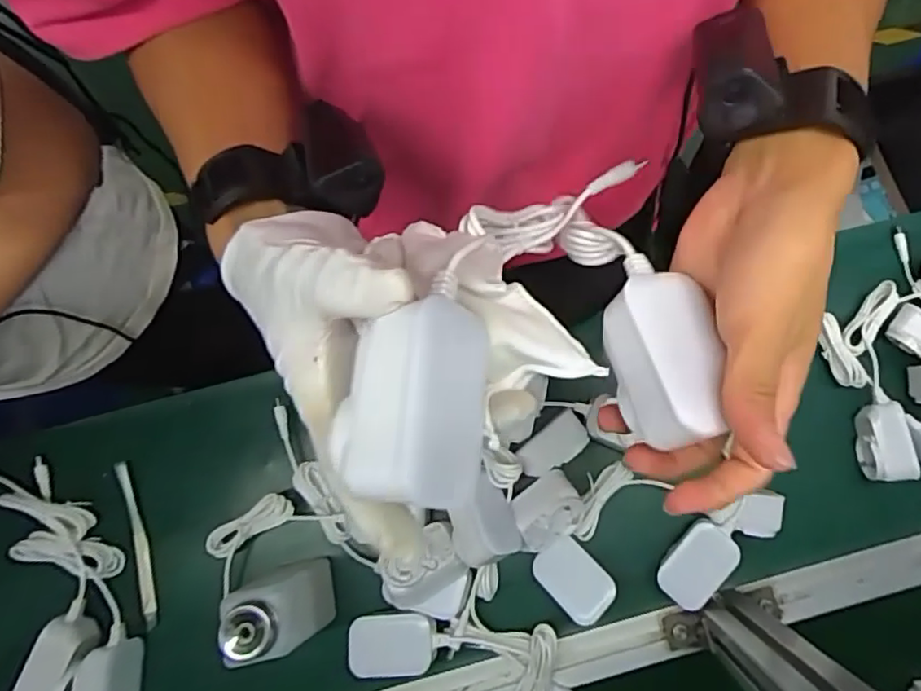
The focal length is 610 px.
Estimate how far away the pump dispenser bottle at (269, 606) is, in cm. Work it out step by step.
Edges: (217, 635), (335, 595)
Physical size ≈ 9.9 cm
Apparent size = sqrt((335 - 217)^2 + (635 - 595)^2) = 125 px
Distance from the camera = focal length * physical size / apparent size = 610 * 9.9 / 125 = 48.3 cm
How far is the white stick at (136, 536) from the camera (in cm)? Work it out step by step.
Edges: (122, 461), (154, 628)
Physical size ≈ 15.2 cm
Apparent size = sqrt((154 - 122)^2 + (628 - 461)^2) = 170 px
Distance from the camera = focal length * physical size / apparent size = 610 * 15.2 / 170 = 54.5 cm
